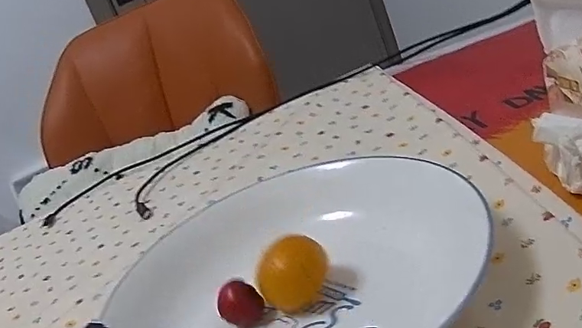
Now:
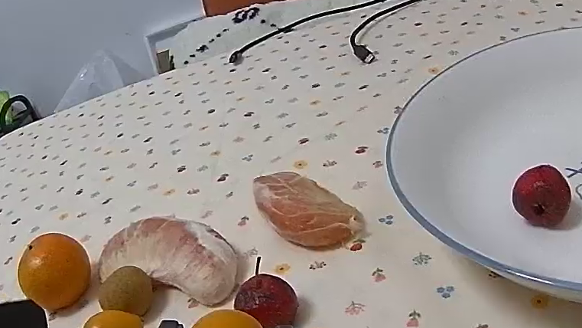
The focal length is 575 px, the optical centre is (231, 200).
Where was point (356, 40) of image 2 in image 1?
[142, 196]
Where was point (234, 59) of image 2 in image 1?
[48, 222]
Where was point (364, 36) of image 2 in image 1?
[151, 190]
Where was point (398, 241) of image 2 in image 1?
out of view
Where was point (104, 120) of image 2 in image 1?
out of view
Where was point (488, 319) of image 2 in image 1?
out of view
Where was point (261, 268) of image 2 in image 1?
out of view
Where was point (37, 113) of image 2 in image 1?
out of view
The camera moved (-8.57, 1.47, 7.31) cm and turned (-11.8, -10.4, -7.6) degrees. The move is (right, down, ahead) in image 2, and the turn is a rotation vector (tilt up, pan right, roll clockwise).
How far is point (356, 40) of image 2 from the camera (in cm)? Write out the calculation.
Match in image 1: (142, 196)
Lens distortion: too large to triangulate
Estimated depth ≈ 48.0 cm
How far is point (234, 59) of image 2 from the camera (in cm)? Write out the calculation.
Match in image 1: (48, 222)
Lens distortion: too large to triangulate
Estimated depth ≈ 54.7 cm
